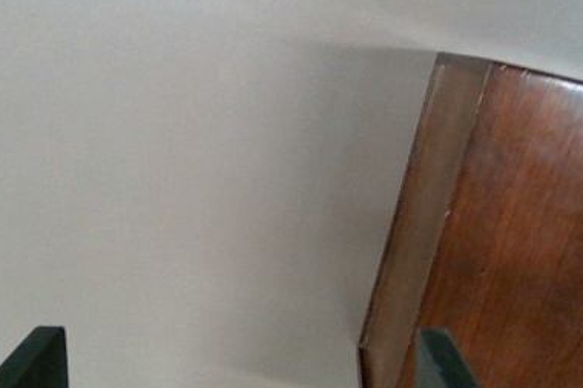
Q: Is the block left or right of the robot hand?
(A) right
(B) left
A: A
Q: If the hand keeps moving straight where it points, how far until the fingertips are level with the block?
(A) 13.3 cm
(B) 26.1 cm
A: B
